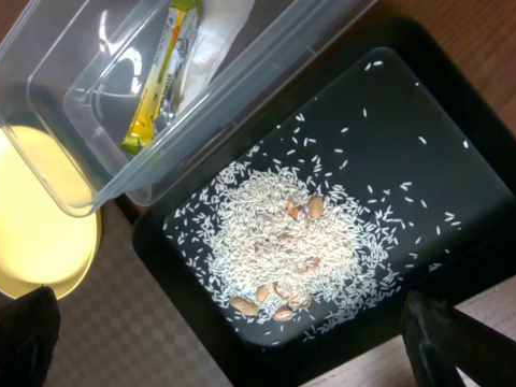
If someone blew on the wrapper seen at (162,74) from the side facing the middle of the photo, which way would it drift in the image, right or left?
left
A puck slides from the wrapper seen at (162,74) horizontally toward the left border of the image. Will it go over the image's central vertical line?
no
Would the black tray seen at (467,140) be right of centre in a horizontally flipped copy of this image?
no
